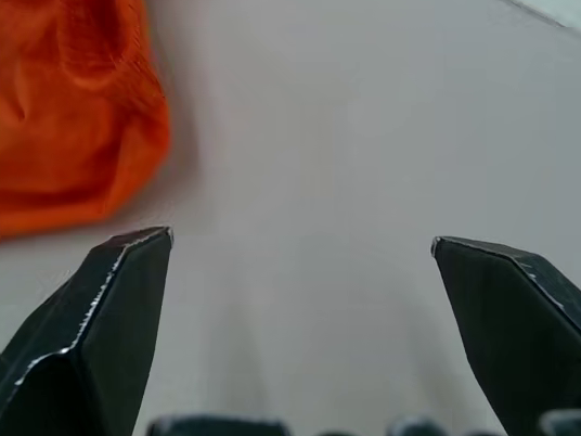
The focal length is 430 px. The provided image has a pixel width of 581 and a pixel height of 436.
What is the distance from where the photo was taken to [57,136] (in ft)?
0.596

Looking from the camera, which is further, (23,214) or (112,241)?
(23,214)

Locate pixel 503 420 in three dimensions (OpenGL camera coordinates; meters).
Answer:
(0.037, -0.035, -0.075)

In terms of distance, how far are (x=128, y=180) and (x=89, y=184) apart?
0.021 m

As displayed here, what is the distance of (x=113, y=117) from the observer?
184 mm

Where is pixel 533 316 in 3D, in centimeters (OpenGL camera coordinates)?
(3.8, -1.5, -6.8)

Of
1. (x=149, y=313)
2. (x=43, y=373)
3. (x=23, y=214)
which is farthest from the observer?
(x=23, y=214)

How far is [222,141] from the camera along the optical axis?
0.208 m

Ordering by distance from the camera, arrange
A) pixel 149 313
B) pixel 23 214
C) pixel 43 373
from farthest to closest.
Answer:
pixel 23 214 > pixel 149 313 > pixel 43 373

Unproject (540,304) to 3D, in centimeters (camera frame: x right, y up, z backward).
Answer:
(3.8, -1.3, -6.7)

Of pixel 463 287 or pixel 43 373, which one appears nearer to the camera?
pixel 43 373

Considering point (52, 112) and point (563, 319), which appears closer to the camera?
point (563, 319)

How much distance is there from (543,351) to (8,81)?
0.748 ft

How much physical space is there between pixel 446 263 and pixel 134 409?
7.2cm

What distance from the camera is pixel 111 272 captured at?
0.217 feet

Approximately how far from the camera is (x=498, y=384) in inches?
3.02

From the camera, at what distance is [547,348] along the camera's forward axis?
0.215 ft

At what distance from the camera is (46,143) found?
18.1 centimetres

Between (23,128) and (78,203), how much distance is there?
4.3cm

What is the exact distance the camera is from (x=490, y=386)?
0.259 feet

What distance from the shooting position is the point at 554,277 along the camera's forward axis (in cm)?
7.0

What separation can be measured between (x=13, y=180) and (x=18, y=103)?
3.7cm
